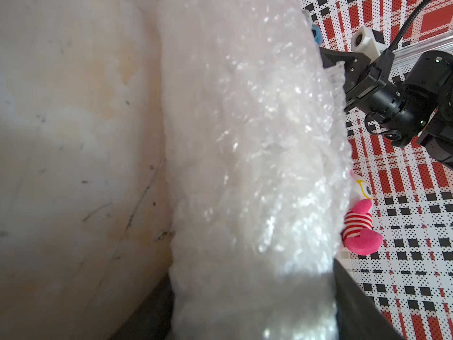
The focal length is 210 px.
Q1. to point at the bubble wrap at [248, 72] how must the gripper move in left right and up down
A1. 0.2 centimetres left, then 8.0 centimetres up

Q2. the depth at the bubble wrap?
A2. 6.3 centimetres

